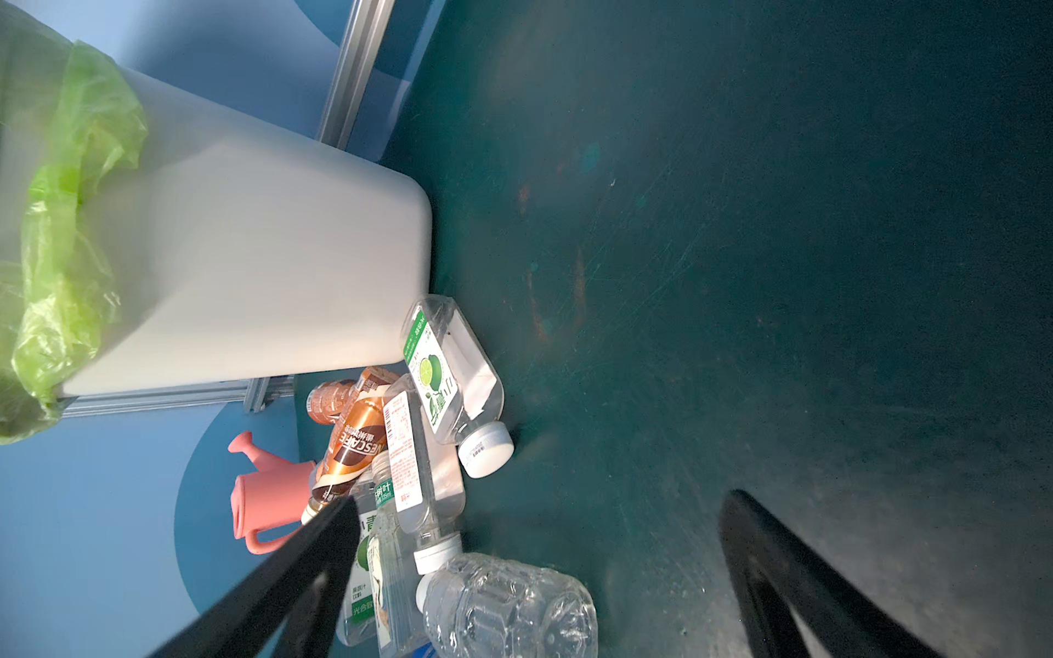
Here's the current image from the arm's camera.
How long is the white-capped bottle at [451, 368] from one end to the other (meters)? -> 0.158
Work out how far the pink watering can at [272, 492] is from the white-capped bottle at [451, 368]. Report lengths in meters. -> 0.569
